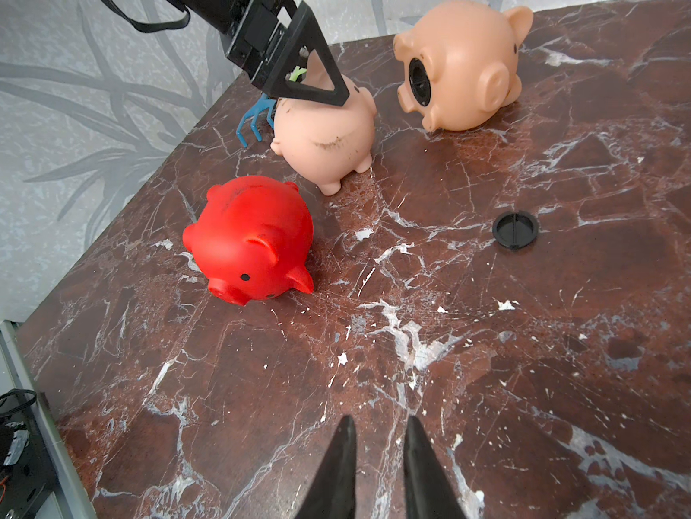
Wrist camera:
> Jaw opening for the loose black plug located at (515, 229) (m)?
About 0.037 m
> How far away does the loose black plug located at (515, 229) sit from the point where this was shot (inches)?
About 9.9 in
